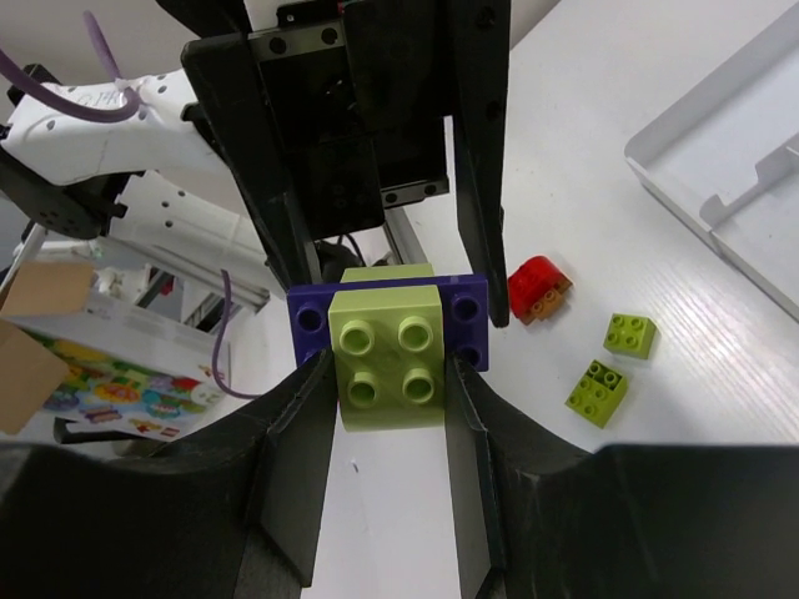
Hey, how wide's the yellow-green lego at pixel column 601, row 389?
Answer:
1.4 inches
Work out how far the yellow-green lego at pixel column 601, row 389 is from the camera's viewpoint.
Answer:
15.8 inches
